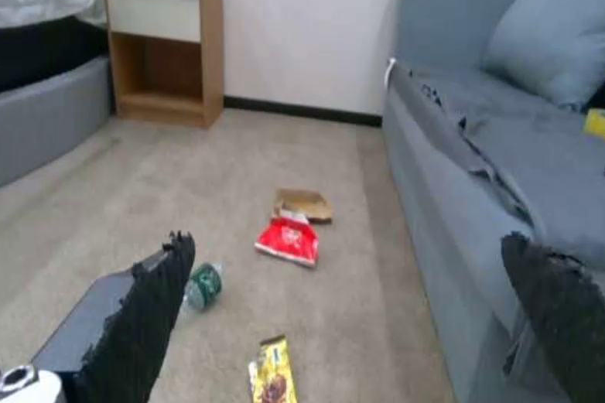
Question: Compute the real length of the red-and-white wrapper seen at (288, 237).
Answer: 14.7 centimetres.

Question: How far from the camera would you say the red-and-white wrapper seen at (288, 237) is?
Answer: 99.1 centimetres.

